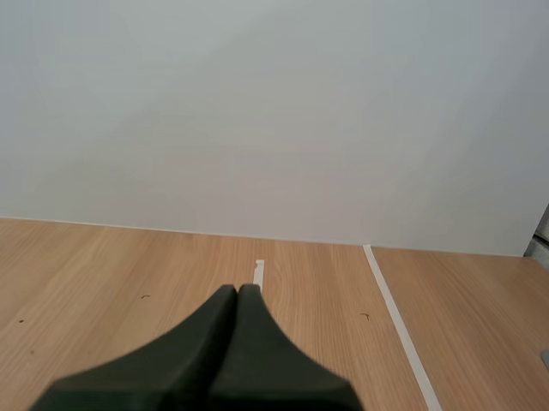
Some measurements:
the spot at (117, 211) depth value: 502 millimeters
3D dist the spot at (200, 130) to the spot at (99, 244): 217 millimeters
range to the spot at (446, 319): 390 millimeters
